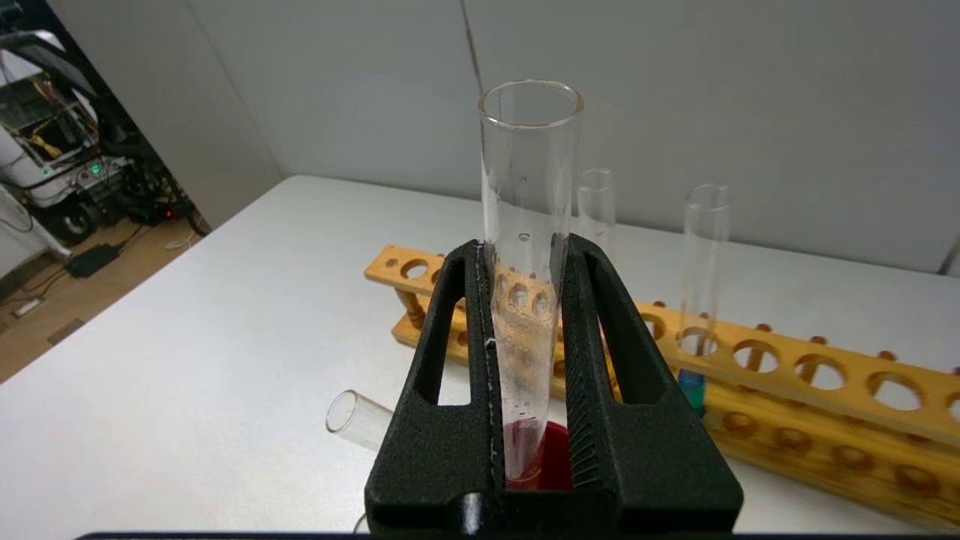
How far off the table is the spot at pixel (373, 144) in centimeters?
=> 6.6 centimetres
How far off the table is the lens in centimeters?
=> 31.3 centimetres
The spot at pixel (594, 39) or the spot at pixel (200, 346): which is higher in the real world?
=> the spot at pixel (594, 39)
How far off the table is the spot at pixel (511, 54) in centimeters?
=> 17.5 centimetres
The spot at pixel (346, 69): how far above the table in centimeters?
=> 16.4 centimetres
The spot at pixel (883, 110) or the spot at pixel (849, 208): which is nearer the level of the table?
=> the spot at pixel (849, 208)
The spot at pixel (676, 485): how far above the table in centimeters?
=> 23.6 centimetres
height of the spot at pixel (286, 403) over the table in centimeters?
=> 0.0 centimetres
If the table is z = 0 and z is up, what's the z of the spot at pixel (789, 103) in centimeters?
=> 13.7 centimetres
